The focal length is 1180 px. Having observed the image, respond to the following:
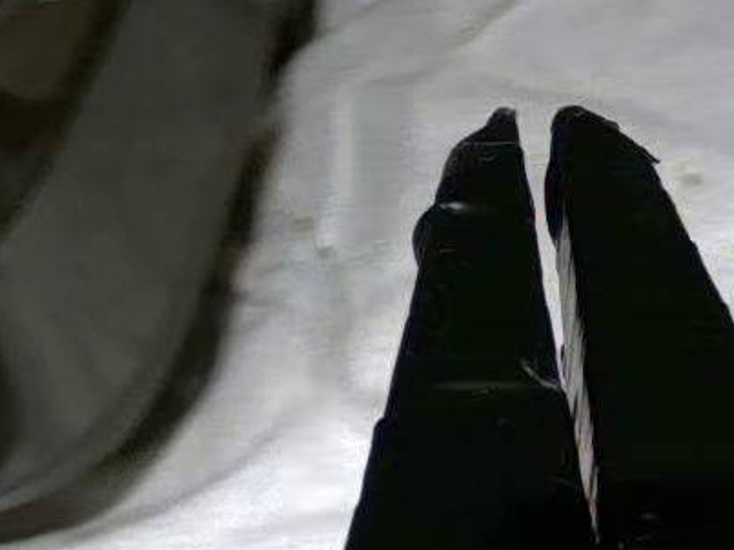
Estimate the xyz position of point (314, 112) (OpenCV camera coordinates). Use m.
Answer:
(-0.023, -0.074, 0.539)

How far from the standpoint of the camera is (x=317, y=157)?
1.727 ft

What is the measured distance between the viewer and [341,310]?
480 millimetres

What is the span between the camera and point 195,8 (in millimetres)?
445

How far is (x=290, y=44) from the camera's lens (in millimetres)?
565

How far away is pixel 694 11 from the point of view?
52.1 centimetres

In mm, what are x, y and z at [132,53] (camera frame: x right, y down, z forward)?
(-78, -74, 400)

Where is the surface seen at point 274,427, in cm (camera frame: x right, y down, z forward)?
(-3.4, 5.8, 45.9)

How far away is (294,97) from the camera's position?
0.545m

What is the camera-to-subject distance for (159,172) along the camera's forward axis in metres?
0.421

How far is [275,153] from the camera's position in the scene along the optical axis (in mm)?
533

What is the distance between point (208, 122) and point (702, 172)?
0.196 metres

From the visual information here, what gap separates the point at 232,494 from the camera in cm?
45.0
